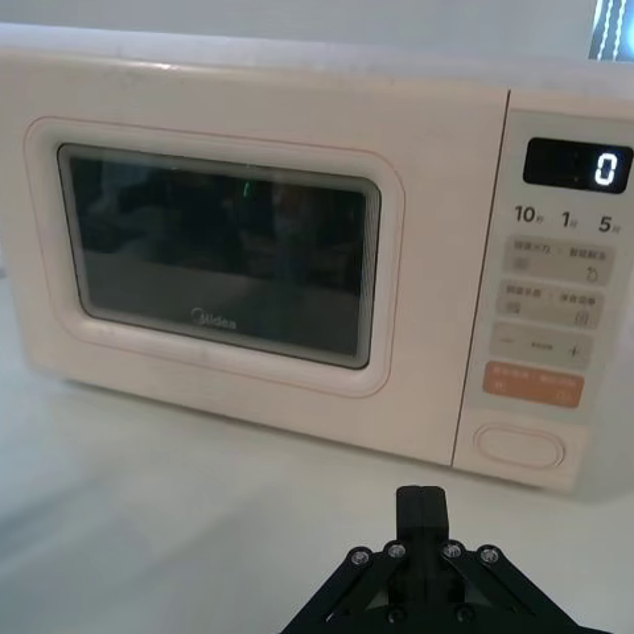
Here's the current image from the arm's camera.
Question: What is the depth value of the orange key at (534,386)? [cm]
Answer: 31.4 cm.

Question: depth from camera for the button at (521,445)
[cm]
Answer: 33.0 cm.

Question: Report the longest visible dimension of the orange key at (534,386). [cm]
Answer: 5.7 cm.

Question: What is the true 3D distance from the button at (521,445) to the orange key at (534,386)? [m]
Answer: 0.043 m.

